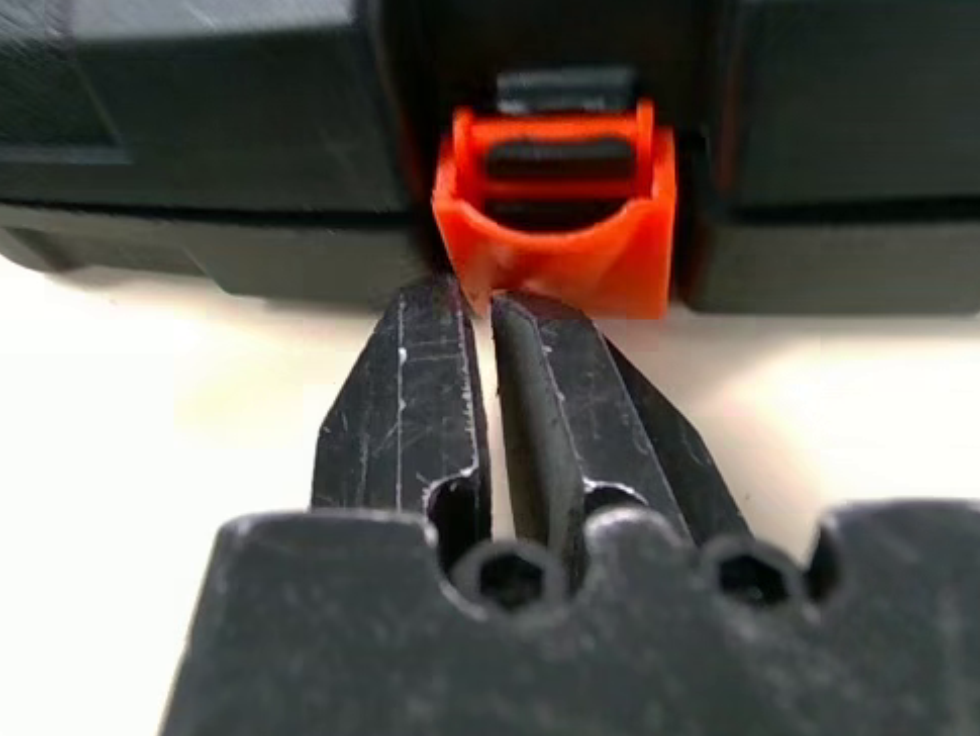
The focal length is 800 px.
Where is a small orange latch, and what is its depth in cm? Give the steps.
Pixel: (550, 205)
Edges: (433, 209), (673, 209)
Apparent size = 673 - 433 = 240 px
Real size ~ 2.7 cm
Depth = focal length * real size / apparent size = 800 * 2.7 / 240 = 9.0 cm
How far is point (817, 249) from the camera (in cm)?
9.2
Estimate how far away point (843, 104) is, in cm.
7.6
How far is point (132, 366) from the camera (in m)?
0.137
